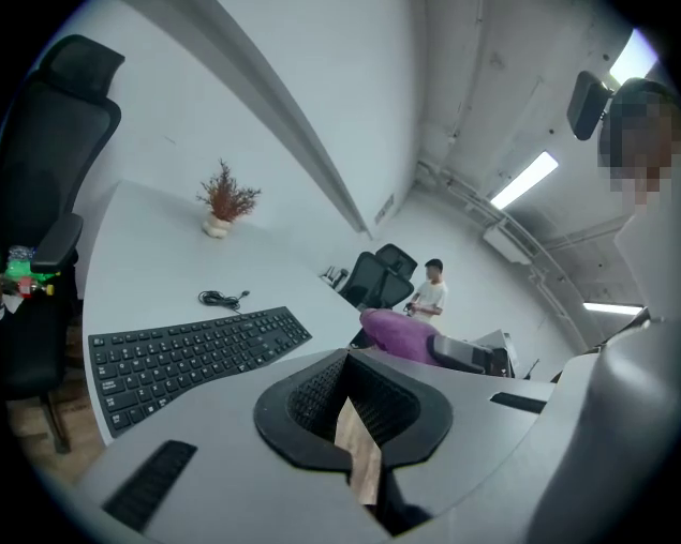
farther from lens, the spot at pixel (325, 285) or the spot at pixel (198, 276): The spot at pixel (325, 285)
the spot at pixel (312, 129) camera distance: 0.77 m
Distance (the spot at pixel (410, 186), the spot at pixel (198, 276)): 3.76 m
closer: the spot at pixel (410, 186) or the spot at pixel (355, 218): The spot at pixel (355, 218)
which nearer the spot at pixel (270, 183) vs the spot at pixel (449, 330): The spot at pixel (270, 183)
measured distance the spot at pixel (355, 218) to the spot at pixel (449, 330): 2.85 m
